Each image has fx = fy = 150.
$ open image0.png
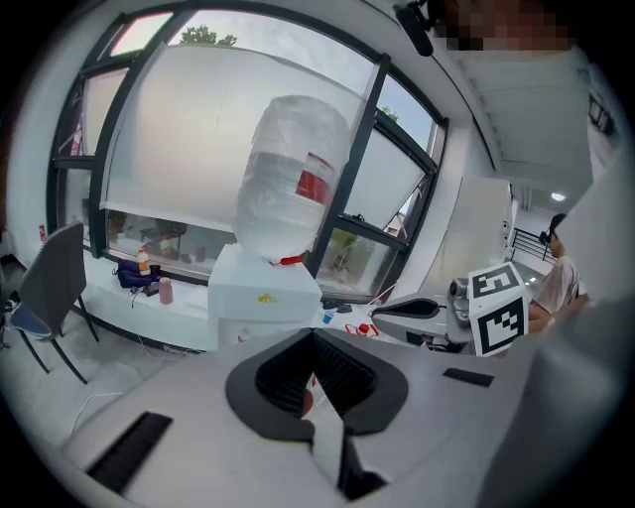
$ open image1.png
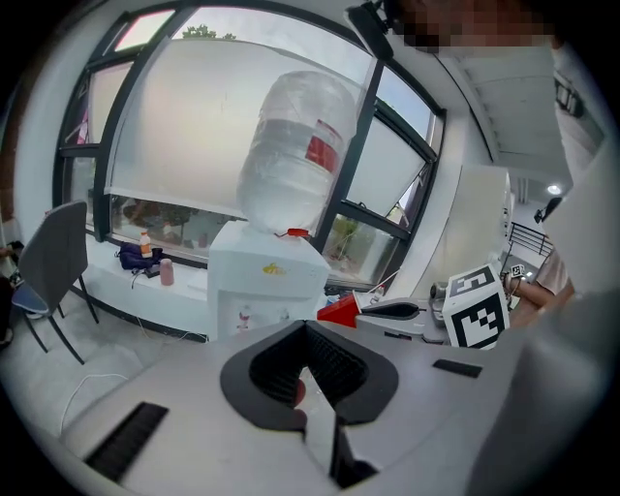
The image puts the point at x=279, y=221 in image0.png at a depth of 0.334 m.
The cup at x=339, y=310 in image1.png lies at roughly 0.226 m from the camera.
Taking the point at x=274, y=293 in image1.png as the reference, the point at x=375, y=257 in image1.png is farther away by 1.060 m.
